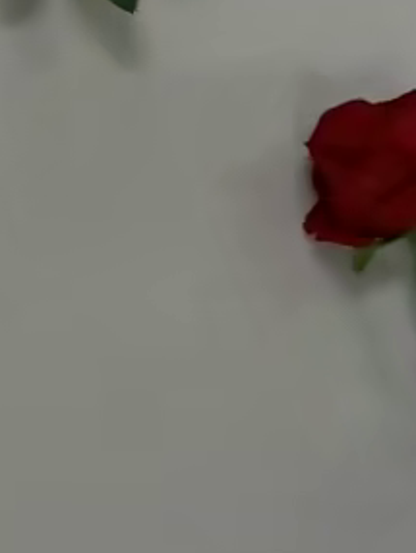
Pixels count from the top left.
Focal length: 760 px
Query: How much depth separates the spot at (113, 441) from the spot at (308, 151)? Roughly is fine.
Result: 57 mm
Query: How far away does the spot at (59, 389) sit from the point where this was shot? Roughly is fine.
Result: 324 mm
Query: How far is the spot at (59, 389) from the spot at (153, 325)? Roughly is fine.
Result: 51 mm
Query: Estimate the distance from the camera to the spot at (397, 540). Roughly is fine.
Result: 358 mm
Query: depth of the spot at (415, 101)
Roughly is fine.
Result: 335 mm
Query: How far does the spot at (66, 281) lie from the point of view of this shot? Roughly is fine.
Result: 334 mm
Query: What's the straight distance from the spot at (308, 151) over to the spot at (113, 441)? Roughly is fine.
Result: 172 mm
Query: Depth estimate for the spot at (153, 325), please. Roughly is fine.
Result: 343 mm
